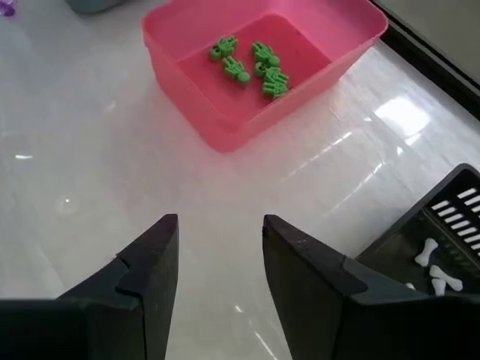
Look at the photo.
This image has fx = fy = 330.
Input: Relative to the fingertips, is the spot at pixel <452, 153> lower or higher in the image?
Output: Higher
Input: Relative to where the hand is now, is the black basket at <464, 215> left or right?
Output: Right
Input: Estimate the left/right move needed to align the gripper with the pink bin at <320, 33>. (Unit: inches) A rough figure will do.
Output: Right by 5 inches
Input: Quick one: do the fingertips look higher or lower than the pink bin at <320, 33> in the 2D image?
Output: Lower
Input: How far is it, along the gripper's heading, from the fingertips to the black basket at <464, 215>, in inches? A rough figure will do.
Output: Approximately 5 inches
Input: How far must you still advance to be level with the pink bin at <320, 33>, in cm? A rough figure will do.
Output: Approximately 27 centimetres
